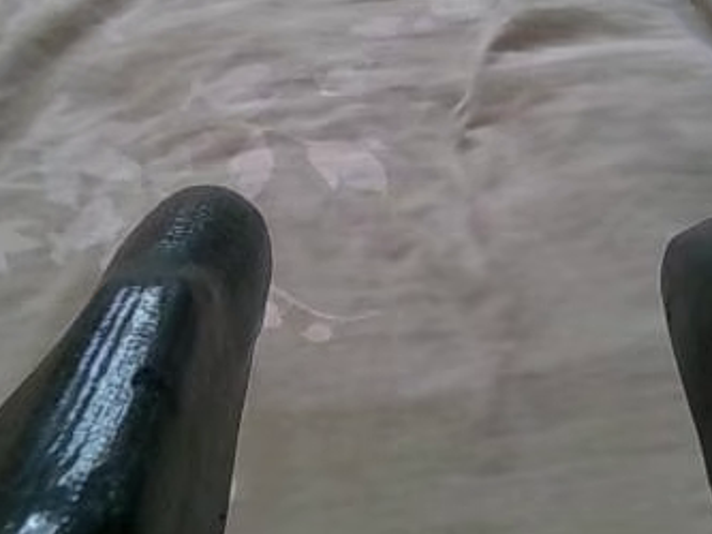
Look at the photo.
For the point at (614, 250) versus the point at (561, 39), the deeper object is the point at (561, 39).
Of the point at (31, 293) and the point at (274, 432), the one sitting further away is the point at (31, 293).
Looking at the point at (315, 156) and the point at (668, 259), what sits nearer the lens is the point at (668, 259).
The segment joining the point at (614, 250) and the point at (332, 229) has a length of 4.3 inches.
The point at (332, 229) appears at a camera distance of 13.6 inches.
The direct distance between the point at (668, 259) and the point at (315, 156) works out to 10.9 inches.
